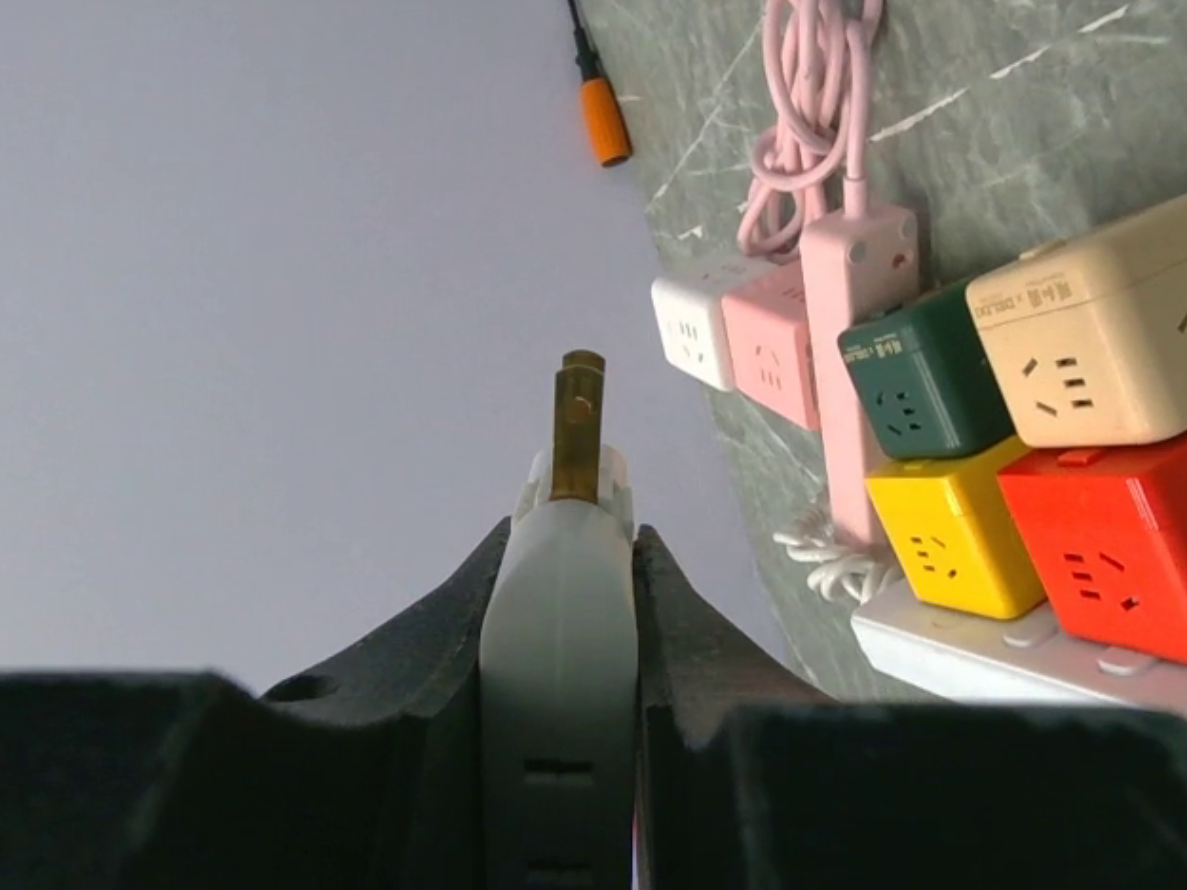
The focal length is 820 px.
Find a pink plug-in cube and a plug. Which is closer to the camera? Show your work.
Pink plug-in cube: pixel (764, 306), depth ≈ 39.3 cm
Plug: pixel (1132, 334), depth ≈ 21.3 cm
Depths: 21.3 < 39.3
Closer: plug
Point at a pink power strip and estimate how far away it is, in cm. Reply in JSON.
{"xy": [859, 253], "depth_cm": 33.3}
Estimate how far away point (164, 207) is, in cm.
56.2
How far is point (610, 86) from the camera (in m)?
0.632
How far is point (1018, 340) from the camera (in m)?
0.246
